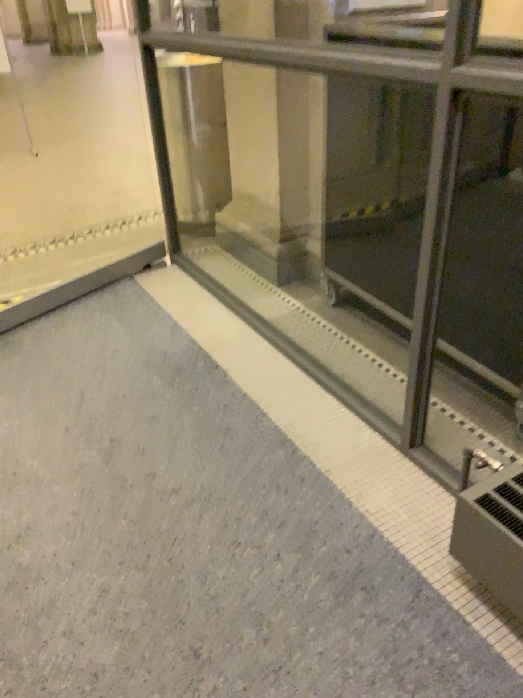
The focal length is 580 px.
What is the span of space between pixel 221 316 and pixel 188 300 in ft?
0.82

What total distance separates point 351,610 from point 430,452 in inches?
24.2

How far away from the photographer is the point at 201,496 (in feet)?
5.71

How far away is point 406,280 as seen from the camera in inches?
72.3

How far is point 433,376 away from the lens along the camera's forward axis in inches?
88.5

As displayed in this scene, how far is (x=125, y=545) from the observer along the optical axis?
5.26 feet

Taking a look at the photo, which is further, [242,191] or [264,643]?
[242,191]

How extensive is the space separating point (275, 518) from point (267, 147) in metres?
1.92

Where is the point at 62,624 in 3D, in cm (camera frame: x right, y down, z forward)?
(-48, 69, 141)

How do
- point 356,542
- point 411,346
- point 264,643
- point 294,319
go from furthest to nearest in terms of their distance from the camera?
point 294,319, point 411,346, point 356,542, point 264,643

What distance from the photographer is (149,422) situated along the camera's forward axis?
2.04m

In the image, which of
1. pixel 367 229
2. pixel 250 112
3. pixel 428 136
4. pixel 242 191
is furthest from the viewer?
pixel 242 191

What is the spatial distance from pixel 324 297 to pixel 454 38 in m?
1.63

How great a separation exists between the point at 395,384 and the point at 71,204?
9.70ft

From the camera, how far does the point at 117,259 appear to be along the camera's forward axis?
316 centimetres

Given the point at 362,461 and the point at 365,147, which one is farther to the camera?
the point at 365,147

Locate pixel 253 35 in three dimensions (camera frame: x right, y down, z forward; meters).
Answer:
(-0.03, -1.45, 2.73)

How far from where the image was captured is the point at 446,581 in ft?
4.79

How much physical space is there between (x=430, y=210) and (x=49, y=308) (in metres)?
2.00

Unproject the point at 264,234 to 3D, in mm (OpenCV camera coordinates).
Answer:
(21, -570, 3080)

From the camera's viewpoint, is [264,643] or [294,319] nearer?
[264,643]

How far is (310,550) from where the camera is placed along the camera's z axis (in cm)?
156

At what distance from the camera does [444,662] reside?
1296 mm
